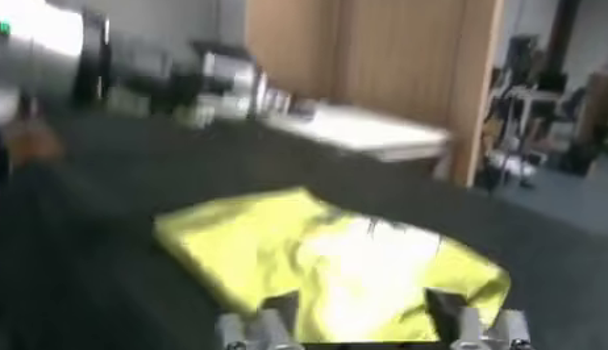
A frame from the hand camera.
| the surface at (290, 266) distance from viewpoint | 32.5 cm |
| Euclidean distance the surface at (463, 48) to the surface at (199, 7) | 244.9 cm |
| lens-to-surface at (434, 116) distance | 169.9 cm |
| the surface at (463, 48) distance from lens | 151.5 cm |
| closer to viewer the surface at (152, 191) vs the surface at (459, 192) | The surface at (152, 191) |
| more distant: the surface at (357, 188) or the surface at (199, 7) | The surface at (199, 7) |
